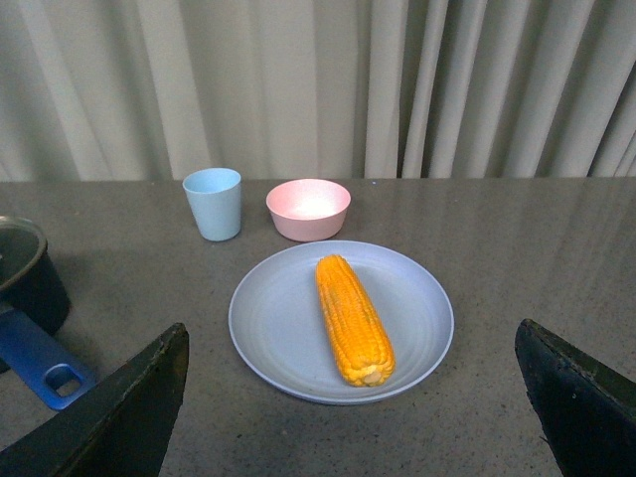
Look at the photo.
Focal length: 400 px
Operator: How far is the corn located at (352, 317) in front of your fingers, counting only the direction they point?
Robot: 19.9 cm more.
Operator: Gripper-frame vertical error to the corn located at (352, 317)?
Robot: Move the gripper 16.7 cm down.
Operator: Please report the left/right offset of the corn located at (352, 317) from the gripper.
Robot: 2.2 cm right.
